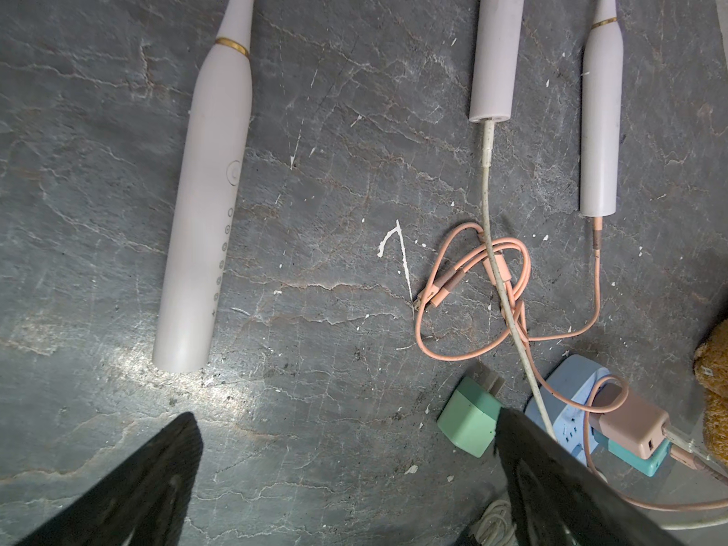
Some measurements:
Question: Distance, the point at column 195, row 242 to the point at column 5, row 120? Measure in centimeters. Round it. Return JSON.
Answer: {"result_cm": 8}

Question: Give me the range from the camera to the point at column 43, row 181. Measure in centimeters. Round it. Return JSON.
Answer: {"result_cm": 12}

Question: which is nearer, the point at column 351, row 387 or the point at column 195, row 242
Return JSON.
Answer: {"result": "point at column 195, row 242"}

Question: Who's farther from the camera here, the point at column 126, row 219 or the point at column 297, row 84? Return JSON.
Answer: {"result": "point at column 297, row 84"}

